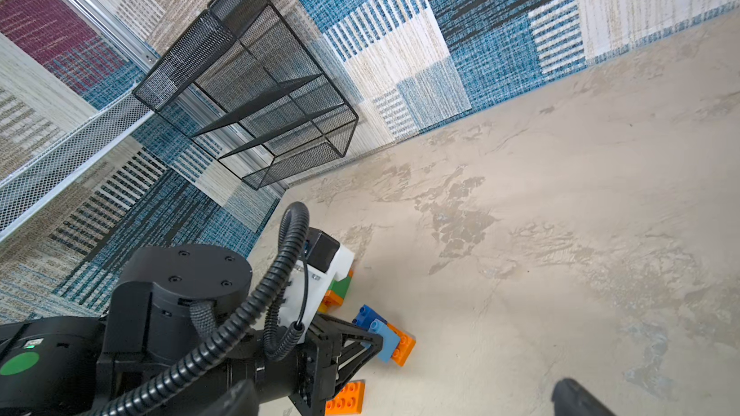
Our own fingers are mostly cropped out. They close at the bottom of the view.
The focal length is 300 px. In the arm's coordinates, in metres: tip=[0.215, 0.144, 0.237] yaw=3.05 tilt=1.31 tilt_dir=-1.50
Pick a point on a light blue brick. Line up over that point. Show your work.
Light blue brick: at (389, 344)
Going straight down, the gripper lands: below the picture
Offset right in the picture ≈ -0.143 m
Offset up in the picture ≈ 0.140 m
Picture right, in the arm's axes = (cos(yaw), sin(yaw)) = (cos(3.05), sin(3.05)) = (-0.996, 0.091)
Picture up, in the arm's axes = (-sin(yaw), cos(yaw)) = (-0.091, -0.996)
Move = offset right × picture right + offset up × picture up = -0.143 × (-0.996, 0.091) + 0.140 × (-0.091, -0.996) = (0.130, -0.152) m
New position = tip + move = (0.215, 0.144) + (0.130, -0.152) = (0.345, -0.008) m
Length of the move = √(0.130² + (-0.152)²) = 0.200 m
Already lined up (within 0.02 m)? 0.200 ≥ 0.02, so no
